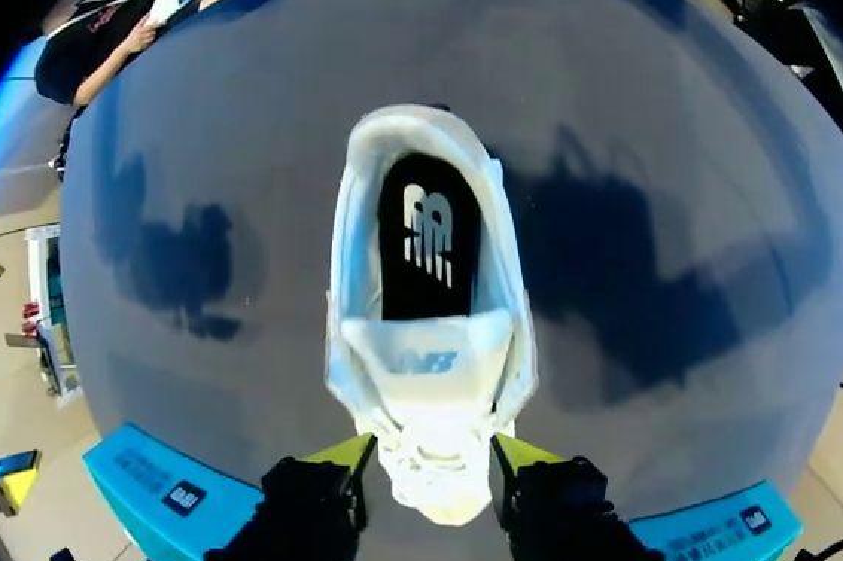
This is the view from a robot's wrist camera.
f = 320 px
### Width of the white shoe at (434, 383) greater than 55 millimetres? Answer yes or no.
Yes.

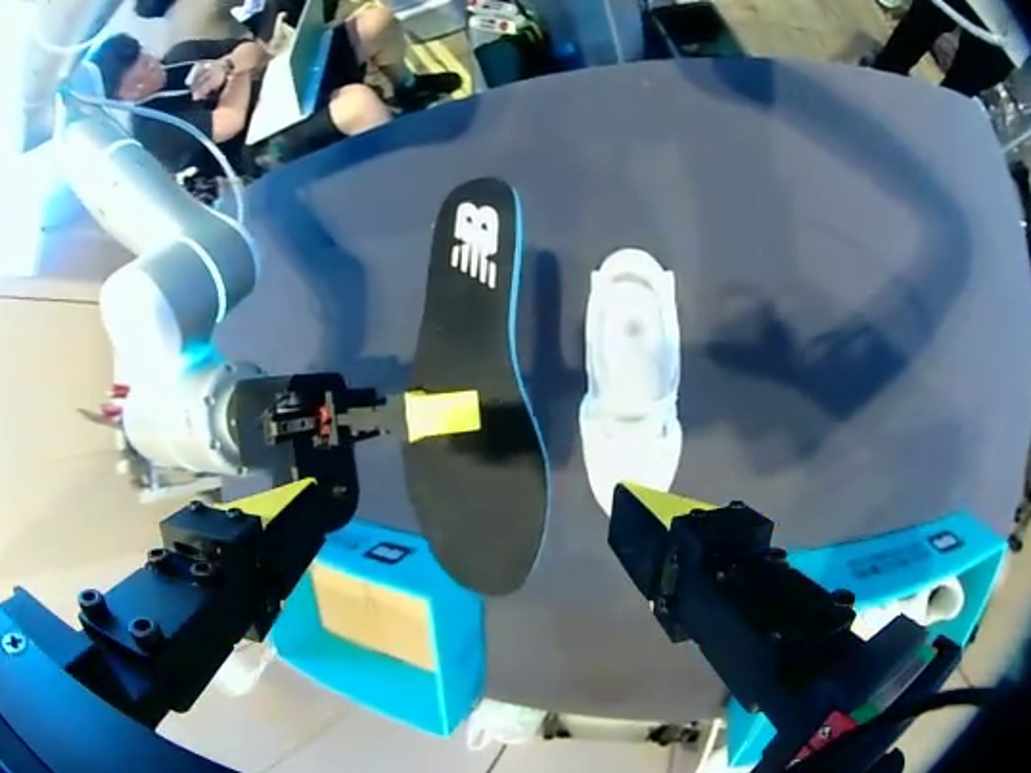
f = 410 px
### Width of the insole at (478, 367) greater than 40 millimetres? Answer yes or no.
Yes.

